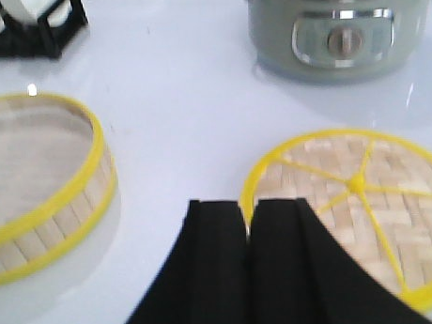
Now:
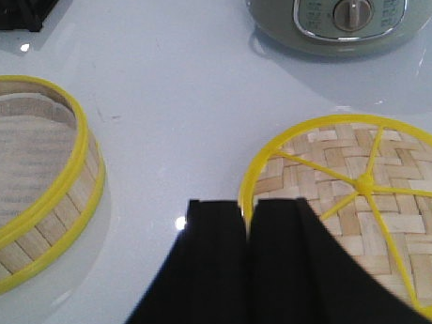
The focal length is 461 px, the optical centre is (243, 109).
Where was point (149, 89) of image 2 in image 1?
[159, 109]
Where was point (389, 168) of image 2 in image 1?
[379, 172]
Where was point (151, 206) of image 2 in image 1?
[159, 208]
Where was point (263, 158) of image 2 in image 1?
[263, 165]
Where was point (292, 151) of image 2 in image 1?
[290, 158]
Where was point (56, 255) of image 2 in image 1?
[69, 249]
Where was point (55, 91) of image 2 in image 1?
[75, 103]
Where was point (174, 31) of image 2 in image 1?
[182, 60]
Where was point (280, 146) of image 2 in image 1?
[279, 154]
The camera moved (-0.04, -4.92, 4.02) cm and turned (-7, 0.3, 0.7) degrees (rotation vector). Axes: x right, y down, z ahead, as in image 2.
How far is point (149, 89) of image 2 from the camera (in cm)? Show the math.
In image 1: (159, 109)
Lens distortion: small
With the camera's turn undone = (159, 109) rotated by (7, -0.3, -0.7) degrees = (156, 53)
Disparity in y = 53 − 89 = -36 px
Pixels from centre = 53 − 109 = -56 px
Depth = (focal length × move down − pixels from centre × move ahead) / disparity = (461 × (-4.92) − (-56) × 4.02) / (-36) = (-2268.12 − (-225.12)) / (-36) = -2043 / (-36) = 56.8 cm
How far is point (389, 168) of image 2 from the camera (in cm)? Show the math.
In image 1: (379, 172)
Lens distortion: small
With the camera's turn undone = (379, 172) rotated by (7, -0.3, -0.7) degrees = (376, 114)
Disparity in y = 114 − 168 = -54 px
Pixels from centre = 114 − 109 = 5 px
Depth = (focal length × move down − pixels from centre × move ahead) / disparity = (461 × (-4.92) − 5 × 4.02) / (-54) = (-2268.12 − 20.1) / (-54) = -2288.22 / (-54) = 42.4 cm
